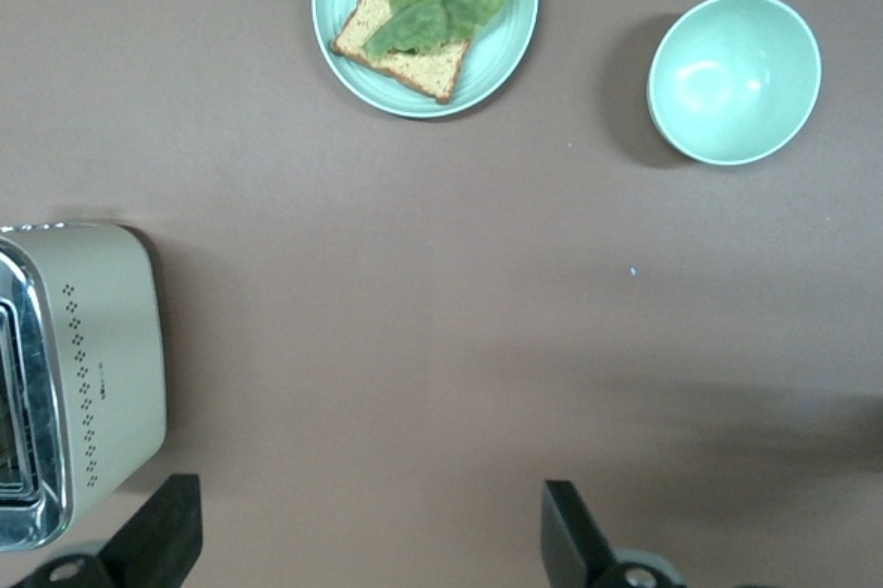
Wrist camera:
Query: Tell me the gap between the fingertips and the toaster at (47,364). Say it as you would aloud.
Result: Three hundred sixty-nine millimetres.
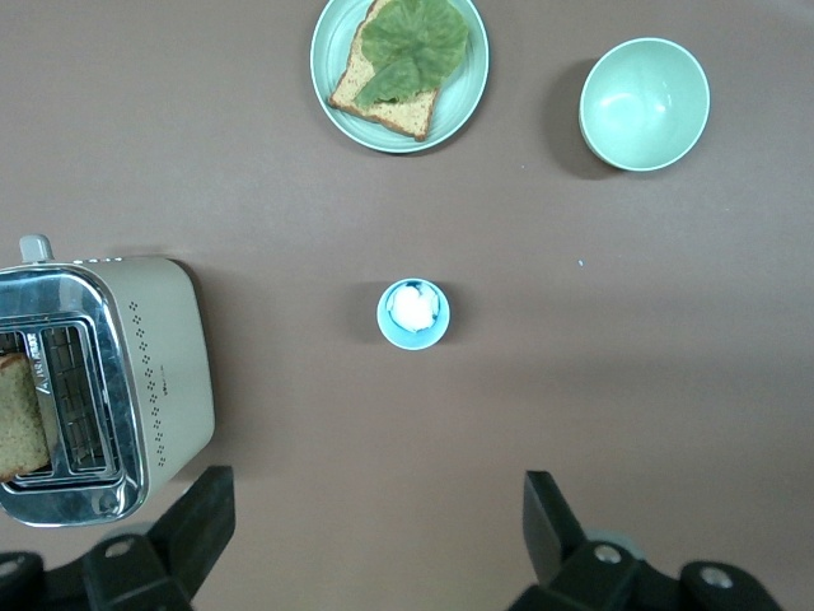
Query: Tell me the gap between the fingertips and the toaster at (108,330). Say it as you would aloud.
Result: Three hundred ninety millimetres.
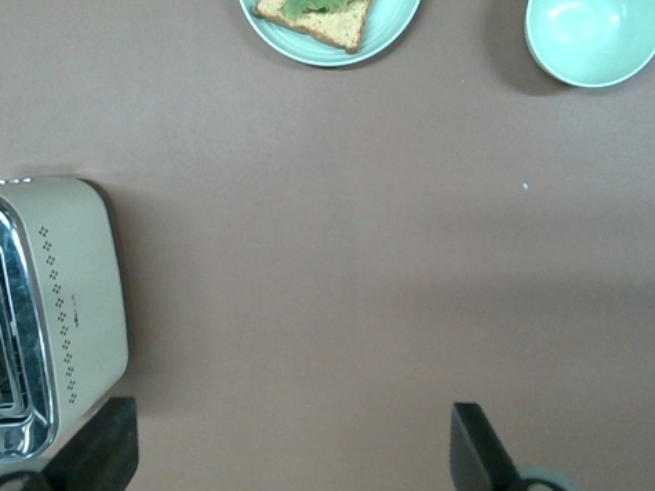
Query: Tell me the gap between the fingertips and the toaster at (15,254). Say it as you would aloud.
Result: Three hundred eighty-seven millimetres.
